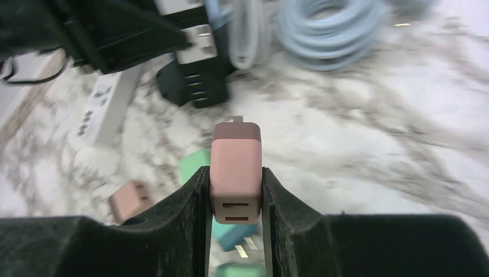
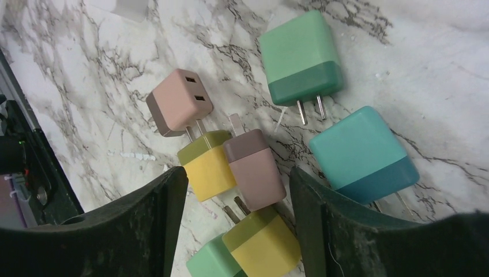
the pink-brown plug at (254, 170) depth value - 164 millimetres
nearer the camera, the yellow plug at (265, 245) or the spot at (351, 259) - the spot at (351, 259)
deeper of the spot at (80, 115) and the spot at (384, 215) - the spot at (80, 115)
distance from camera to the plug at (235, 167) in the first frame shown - 123 millimetres
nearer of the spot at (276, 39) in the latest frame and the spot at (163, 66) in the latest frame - the spot at (276, 39) in the latest frame
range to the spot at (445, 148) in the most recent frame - 133 millimetres
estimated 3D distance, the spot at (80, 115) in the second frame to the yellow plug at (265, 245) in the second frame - 300 millimetres
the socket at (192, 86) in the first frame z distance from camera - 279 millimetres
